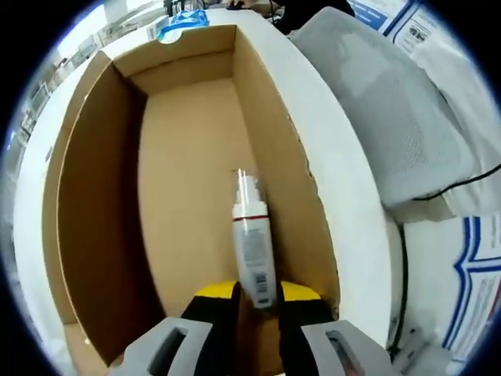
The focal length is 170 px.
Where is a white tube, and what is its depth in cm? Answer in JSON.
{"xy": [253, 246], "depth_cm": 10.9}
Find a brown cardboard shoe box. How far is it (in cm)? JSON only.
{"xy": [164, 119], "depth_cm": 15.3}
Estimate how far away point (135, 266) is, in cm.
11.5
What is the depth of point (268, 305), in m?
0.102
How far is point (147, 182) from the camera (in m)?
0.138
